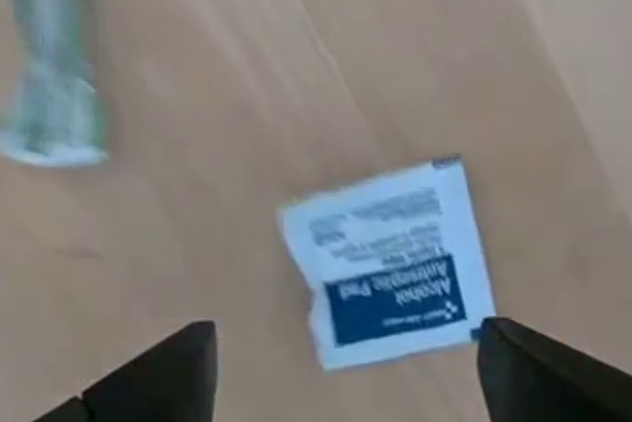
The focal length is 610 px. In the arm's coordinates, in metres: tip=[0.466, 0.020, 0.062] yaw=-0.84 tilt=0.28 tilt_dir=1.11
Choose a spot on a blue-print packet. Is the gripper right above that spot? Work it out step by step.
Blue-print packet: pixel (392, 263)
Where the gripper would land: (347, 289)
Gap right in the image ≈ 0.012 m
Gap up in the image ≈ 0.007 m
Image right, in the arm's axes = (cos(yaw), sin(yaw)) = (cos(-0.84), sin(-0.84)) = (0.667, -0.745)
Image up, in the arm's axes = (-sin(yaw), cos(yaw)) = (0.745, 0.667)
Move = gap right × image right + gap up × image up = 0.012 × (0.667, -0.745) + 0.007 × (0.745, 0.667) = (0.013, -0.004) m
Goal = tip + move = (0.466, 0.020) + (0.013, -0.004) = (0.479, 0.016) m
Length of the move = √(0.013² + (-0.004)²) = 0.014 m
Lined up (within 0.02 m)? 0.014 < 0.02, so yes
